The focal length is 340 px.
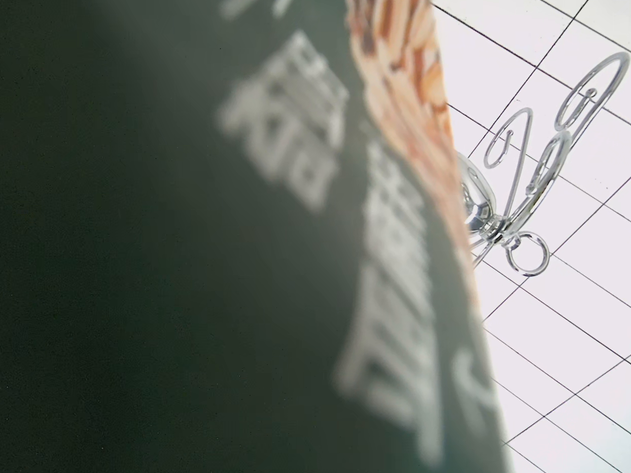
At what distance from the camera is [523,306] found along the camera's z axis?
0.582 meters

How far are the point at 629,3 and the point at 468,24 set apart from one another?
174 mm

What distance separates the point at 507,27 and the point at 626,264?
0.360 m

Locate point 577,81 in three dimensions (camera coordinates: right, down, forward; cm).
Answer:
(34.0, -18.8, 47.0)

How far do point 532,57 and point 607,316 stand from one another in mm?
383

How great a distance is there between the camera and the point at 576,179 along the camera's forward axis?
50.4 cm

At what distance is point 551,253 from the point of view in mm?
546

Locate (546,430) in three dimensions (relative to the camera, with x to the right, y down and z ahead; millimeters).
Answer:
(420, 332, 653)

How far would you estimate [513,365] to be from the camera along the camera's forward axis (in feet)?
2.046

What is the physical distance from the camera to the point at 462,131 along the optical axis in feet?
1.690

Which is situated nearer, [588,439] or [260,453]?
[260,453]

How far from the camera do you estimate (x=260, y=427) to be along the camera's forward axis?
0.169 feet

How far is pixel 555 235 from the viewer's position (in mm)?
536

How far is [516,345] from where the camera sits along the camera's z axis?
0.609 m

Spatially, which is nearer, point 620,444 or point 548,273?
point 548,273

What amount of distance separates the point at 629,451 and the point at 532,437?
0.143m

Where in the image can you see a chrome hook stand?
(533, 189)

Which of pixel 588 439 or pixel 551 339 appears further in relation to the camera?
pixel 588 439
